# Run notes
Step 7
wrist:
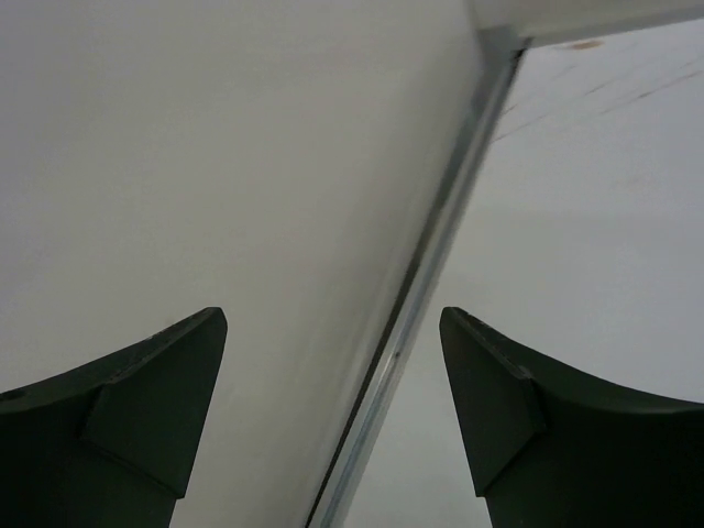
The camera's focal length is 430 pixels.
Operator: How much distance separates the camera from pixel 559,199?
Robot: Looks like 0.351 m.
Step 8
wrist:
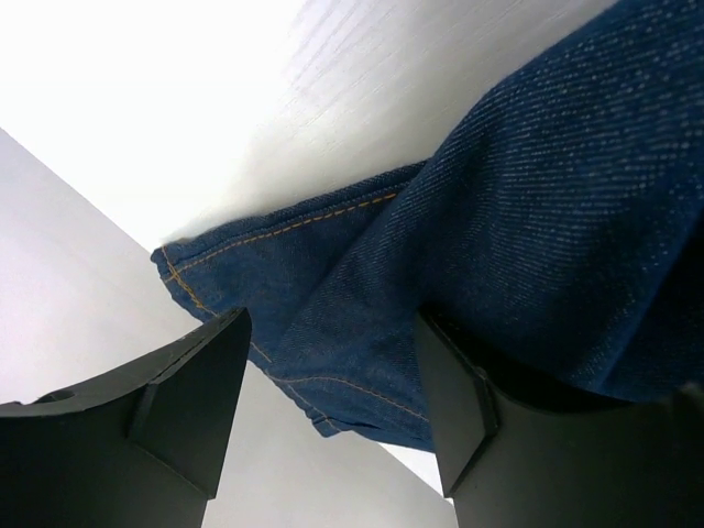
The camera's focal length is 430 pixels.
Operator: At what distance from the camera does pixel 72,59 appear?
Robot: 0.137 m.
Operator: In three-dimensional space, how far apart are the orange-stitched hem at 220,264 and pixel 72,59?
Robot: I'd say 0.085 m.
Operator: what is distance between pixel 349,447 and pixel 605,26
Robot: 0.311 m or so.
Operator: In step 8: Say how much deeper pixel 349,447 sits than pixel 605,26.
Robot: By about 0.253 m.
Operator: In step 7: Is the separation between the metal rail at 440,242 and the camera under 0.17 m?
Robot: Nope
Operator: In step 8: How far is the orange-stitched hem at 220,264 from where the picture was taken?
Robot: 0.176 m from the camera.
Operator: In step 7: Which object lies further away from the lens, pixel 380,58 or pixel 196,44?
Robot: My answer is pixel 380,58.
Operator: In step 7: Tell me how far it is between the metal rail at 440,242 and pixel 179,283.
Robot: approx 0.242 m
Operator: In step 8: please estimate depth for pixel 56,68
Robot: It's about 0.143 m away.
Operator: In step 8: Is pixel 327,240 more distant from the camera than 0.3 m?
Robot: Nope
